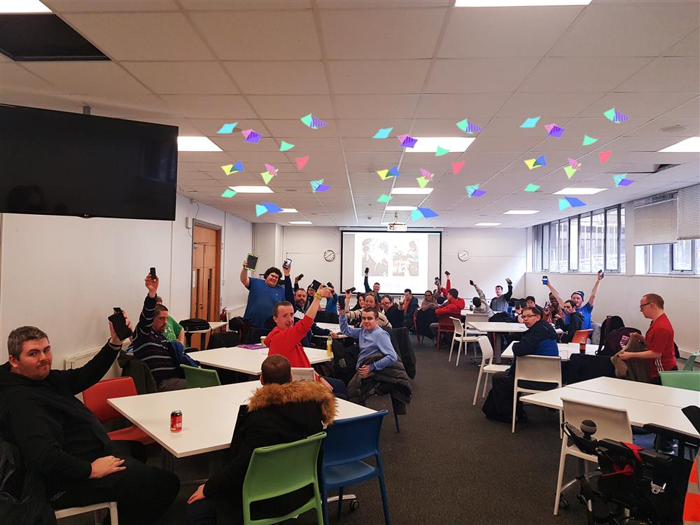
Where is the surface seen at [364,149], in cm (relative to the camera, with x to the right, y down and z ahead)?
(16, -126, 494)

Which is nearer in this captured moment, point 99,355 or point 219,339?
point 99,355

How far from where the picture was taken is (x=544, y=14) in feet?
7.73

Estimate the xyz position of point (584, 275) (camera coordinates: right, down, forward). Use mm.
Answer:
(5459, 302, 10344)

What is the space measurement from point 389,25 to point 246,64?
3.39 feet

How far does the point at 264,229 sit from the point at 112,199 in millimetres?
10429

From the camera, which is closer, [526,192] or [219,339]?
[219,339]

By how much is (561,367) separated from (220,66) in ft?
14.7

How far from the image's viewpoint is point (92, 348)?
5.20 meters

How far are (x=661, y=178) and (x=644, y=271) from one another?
258cm

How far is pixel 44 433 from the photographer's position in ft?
7.06

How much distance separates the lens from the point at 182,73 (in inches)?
122

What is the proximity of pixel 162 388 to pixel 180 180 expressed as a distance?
3.79 metres

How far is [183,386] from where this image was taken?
13.3 ft

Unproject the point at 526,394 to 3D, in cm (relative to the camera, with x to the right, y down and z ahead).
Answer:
(203, 152, 511)

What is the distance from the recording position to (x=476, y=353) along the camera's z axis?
29.1ft

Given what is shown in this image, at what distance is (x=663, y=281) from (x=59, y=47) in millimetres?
8652

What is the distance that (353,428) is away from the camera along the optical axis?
256 centimetres

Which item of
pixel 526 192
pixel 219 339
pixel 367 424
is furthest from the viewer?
pixel 526 192

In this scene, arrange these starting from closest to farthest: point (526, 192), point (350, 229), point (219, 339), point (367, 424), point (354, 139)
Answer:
1. point (367, 424)
2. point (354, 139)
3. point (219, 339)
4. point (526, 192)
5. point (350, 229)

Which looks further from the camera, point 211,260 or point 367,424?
point 211,260

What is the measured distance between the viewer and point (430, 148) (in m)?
4.86

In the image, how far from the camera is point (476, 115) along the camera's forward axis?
385 centimetres
